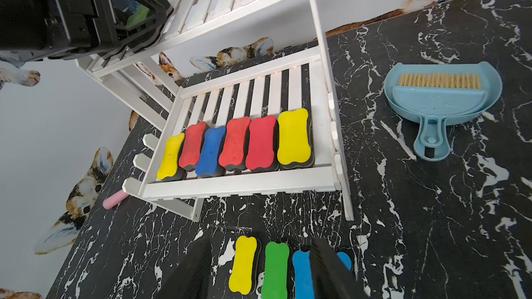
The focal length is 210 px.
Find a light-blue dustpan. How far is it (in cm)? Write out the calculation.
Pixel: (491, 83)
Opposite edges: (401, 63), (467, 121)
Apparent size = sqrt((467 - 401)^2 + (121 - 63)^2) = 88 px
Actual size ≈ 14.7 cm
Depth = focal length * actual size / apparent size = 210 * 14.7 / 88 = 35.1 cm
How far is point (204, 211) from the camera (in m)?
0.431
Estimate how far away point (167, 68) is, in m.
0.782
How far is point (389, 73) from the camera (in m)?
0.399
